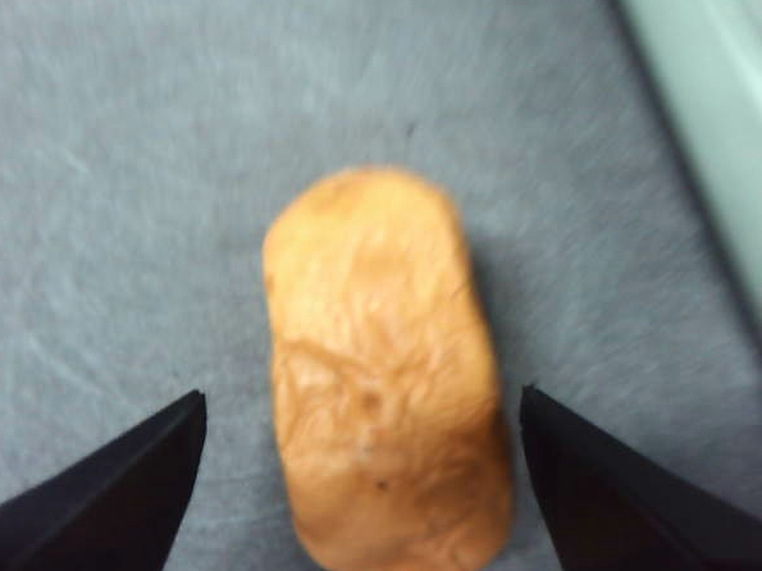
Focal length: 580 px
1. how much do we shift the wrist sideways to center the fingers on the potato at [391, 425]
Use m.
right: 0.005
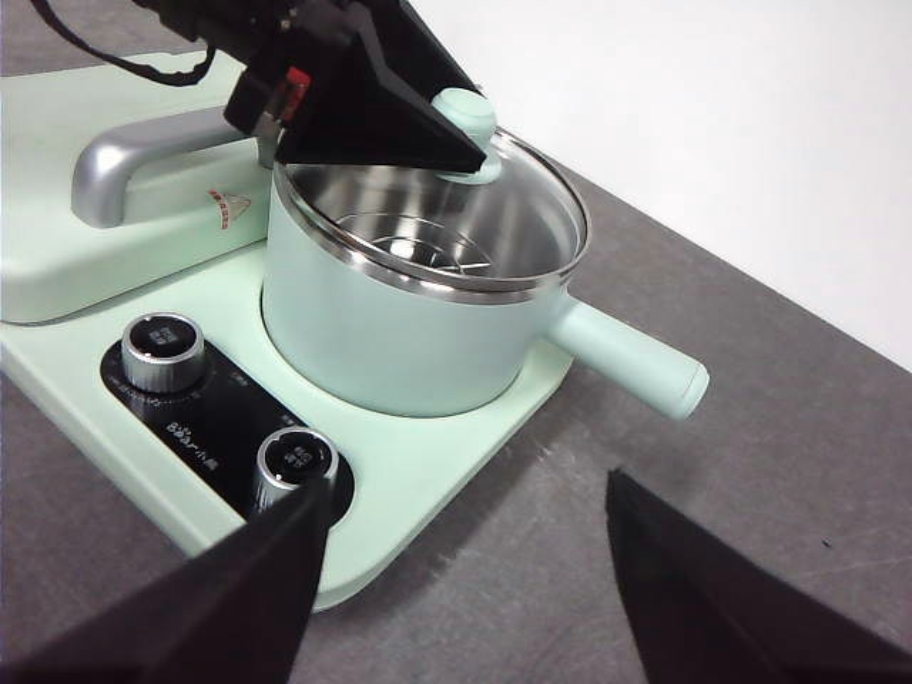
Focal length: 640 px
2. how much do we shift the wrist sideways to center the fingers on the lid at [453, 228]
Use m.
left: 0.009
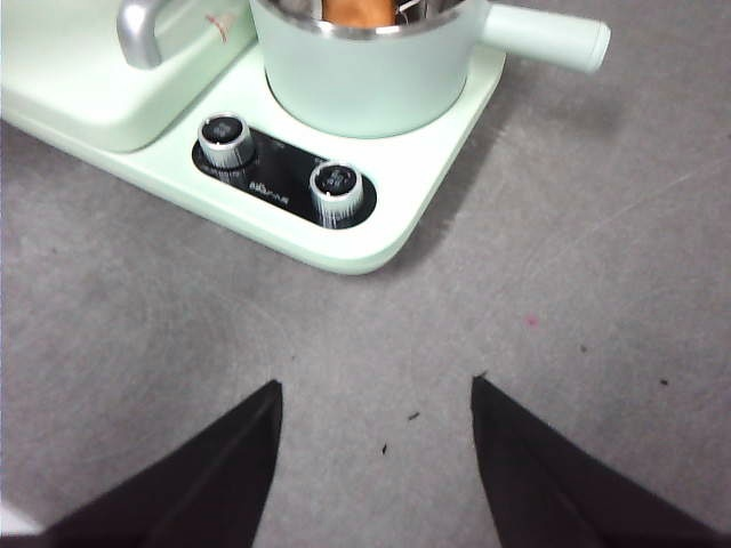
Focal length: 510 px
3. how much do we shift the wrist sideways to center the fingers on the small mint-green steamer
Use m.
left: 0.013
